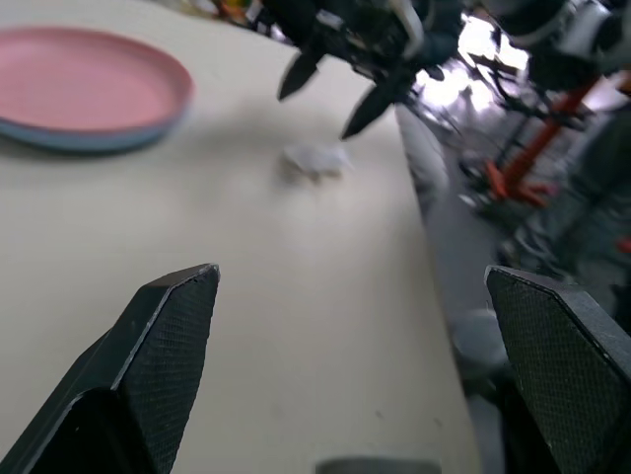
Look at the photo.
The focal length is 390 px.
Range to the spot at pixel (148, 124)? Answer: 0.308 metres.
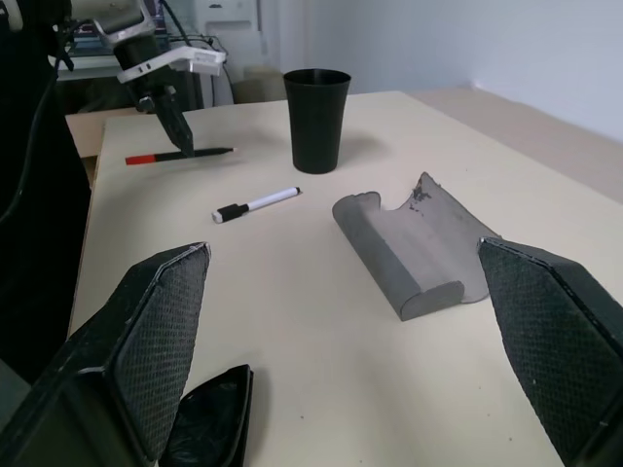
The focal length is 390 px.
Range to the spot at pixel (133, 308)? Answer: 0.064 metres.
